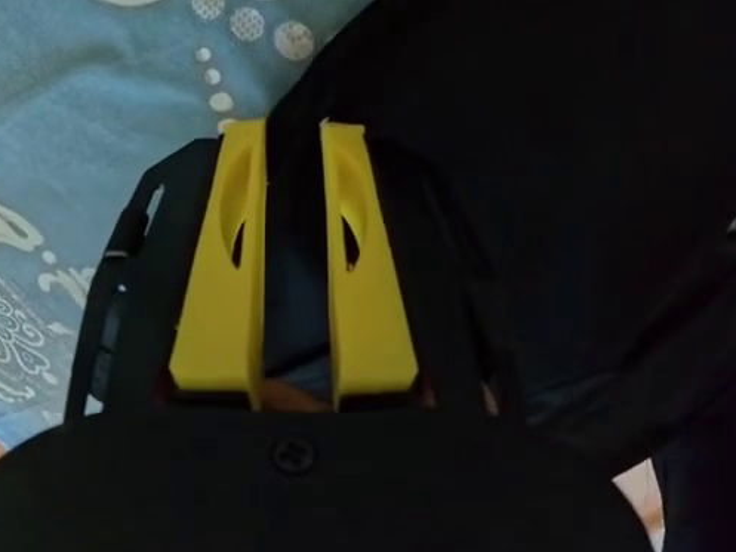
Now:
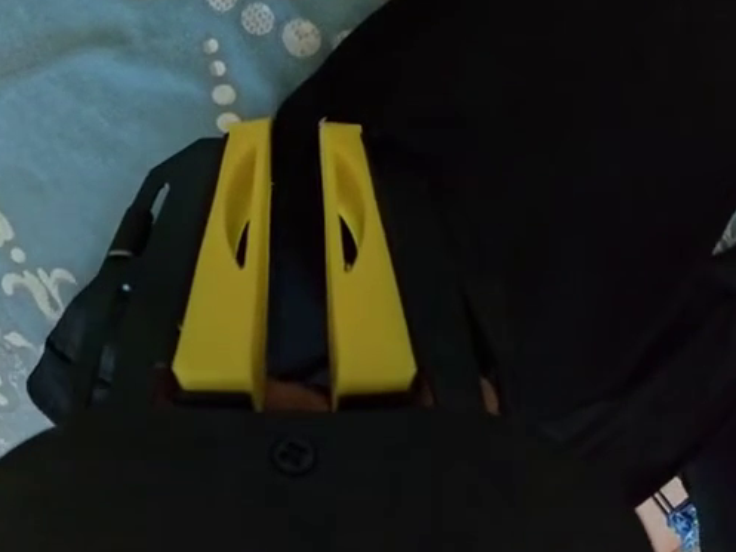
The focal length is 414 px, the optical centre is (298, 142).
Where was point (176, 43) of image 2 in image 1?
[168, 55]
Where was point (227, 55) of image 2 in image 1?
[220, 63]
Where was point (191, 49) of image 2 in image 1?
[184, 60]
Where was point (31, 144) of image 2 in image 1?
[45, 159]
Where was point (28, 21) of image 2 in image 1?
[22, 43]
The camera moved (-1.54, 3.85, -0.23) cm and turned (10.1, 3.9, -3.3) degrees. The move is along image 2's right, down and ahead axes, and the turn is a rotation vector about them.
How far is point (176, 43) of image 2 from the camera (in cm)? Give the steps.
In image 1: (168, 55)
Lens distortion: small
With the camera's turn undone = (168, 55) rotated by (-10.1, -3.9, 3.3) degrees = (143, 120)
Disparity in y = 120 - 43 = 77 px
Pixels from centre = 120 - 142 = -22 px
Depth = (focal length · move down - pixels from centre · move ahead) / disparity = (414 · 3.85 - (-22) · (-0.23)) / 77 = (1593.9 - 5.06) / 77 = 1588.84 / 77 = 20.6 cm
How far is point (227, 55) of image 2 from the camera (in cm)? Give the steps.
In image 1: (220, 63)
Lens distortion: small
With the camera's turn undone = (220, 63) rotated by (-10.1, -3.9, 3.3) degrees = (195, 131)
Disparity in y = 131 - 55 = 76 px
Pixels from centre = 131 - 142 = -11 px
Depth = (focal length · move down - pixels from centre · move ahead) / disparity = (414 · 3.85 - (-11) · (-0.23)) / 76 = (1593.9 - 2.53) / 76 = 1591.37 / 76 = 20.9 cm
